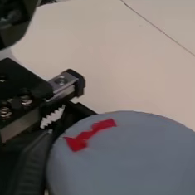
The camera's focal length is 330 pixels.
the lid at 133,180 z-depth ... 8.4 centimetres
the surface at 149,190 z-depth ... 8.1 centimetres
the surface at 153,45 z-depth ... 48.1 centimetres
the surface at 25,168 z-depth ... 7.6 centimetres
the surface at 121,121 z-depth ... 10.3 centimetres
